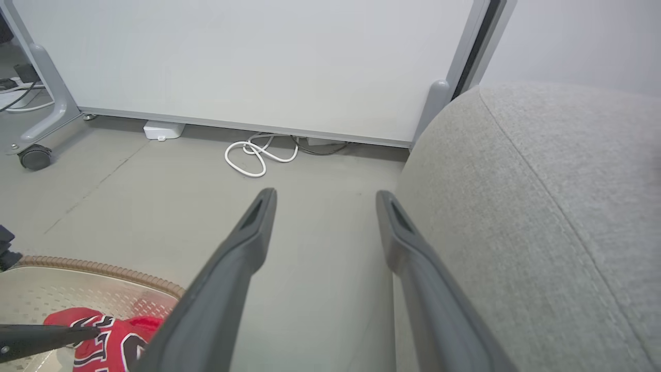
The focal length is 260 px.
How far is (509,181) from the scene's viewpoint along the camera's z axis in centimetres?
17.1

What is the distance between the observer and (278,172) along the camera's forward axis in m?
0.65

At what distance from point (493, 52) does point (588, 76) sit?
8.62 inches

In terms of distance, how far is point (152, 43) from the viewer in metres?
0.55

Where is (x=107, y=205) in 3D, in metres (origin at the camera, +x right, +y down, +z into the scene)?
(-0.477, 0.046, 0.538)

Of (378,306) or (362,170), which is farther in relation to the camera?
(362,170)

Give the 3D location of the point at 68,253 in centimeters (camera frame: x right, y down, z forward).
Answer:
(-47.9, 12.8, 44.8)

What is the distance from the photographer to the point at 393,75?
547 mm

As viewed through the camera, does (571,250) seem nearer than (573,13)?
Yes

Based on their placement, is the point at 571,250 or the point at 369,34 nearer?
the point at 571,250

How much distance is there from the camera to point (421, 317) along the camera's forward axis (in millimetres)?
63

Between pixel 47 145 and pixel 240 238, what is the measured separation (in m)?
0.95

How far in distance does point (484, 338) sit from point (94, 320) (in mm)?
339

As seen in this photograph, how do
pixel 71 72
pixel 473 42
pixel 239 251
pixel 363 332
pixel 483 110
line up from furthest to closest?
1. pixel 71 72
2. pixel 473 42
3. pixel 363 332
4. pixel 483 110
5. pixel 239 251

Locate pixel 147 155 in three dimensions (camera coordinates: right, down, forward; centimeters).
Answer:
(-48.0, -7.8, 66.7)

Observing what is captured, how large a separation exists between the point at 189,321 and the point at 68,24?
2.702 ft

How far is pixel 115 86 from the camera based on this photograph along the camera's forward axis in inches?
24.64

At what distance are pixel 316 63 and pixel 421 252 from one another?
0.55 m

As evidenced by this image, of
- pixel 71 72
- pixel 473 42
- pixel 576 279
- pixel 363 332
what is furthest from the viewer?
pixel 71 72

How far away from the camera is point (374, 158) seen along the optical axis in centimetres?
72.6

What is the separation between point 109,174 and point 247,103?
37.9 cm

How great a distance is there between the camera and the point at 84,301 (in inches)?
12.53

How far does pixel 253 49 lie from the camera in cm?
53.7
